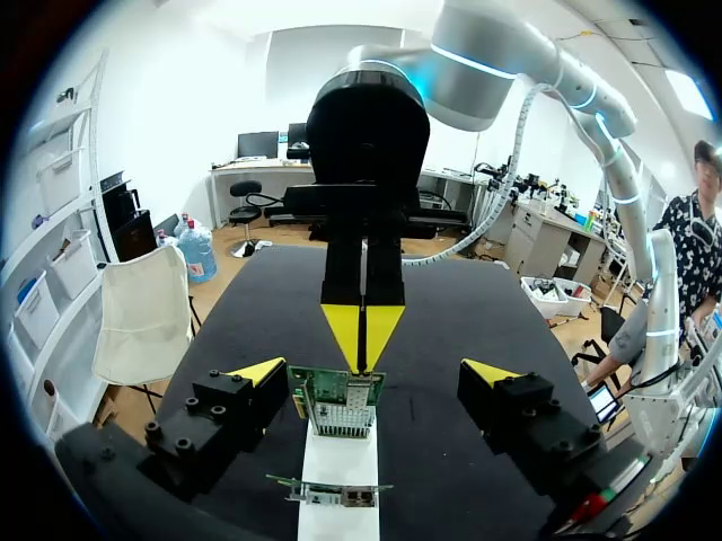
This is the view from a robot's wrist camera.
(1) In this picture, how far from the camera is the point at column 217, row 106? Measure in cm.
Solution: 173.5 centimetres
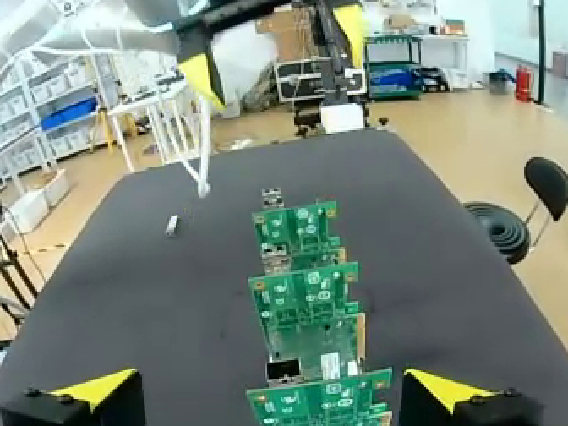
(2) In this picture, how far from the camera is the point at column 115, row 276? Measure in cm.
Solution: 48.6 centimetres
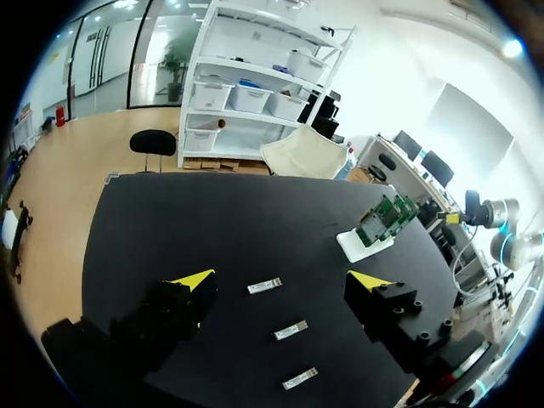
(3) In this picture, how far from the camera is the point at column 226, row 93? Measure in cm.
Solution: 105.9 centimetres
